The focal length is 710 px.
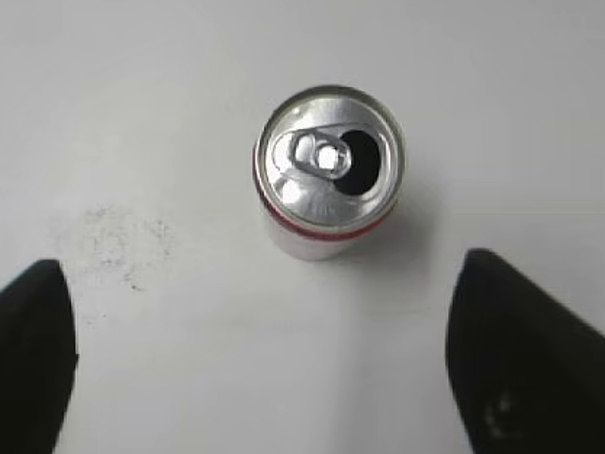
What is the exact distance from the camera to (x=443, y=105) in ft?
1.292

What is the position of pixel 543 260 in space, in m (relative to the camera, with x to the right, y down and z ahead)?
(0.126, 0.017, 0.385)

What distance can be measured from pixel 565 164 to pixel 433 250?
8.6 cm

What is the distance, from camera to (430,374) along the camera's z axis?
1.239 ft

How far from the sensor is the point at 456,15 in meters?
0.400

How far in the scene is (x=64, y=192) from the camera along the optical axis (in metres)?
0.384

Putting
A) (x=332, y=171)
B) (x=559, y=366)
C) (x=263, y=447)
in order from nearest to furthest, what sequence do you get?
(x=559, y=366) → (x=332, y=171) → (x=263, y=447)

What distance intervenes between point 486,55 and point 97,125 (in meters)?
0.221

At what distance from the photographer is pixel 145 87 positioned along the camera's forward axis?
39.2 centimetres

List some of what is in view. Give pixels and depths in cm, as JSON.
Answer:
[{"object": "cola", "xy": [330, 170], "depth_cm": 24.9}]

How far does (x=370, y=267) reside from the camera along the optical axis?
1.256ft

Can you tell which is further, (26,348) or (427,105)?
(427,105)

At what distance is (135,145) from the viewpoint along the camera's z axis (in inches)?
15.27

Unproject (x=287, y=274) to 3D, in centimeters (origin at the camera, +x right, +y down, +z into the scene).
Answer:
(-0.8, 2.5, 38.2)

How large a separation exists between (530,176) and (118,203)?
0.224 metres

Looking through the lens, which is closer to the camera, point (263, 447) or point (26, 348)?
point (26, 348)

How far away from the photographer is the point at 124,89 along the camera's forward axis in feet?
1.284

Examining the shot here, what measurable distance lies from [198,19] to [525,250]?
22.0 centimetres
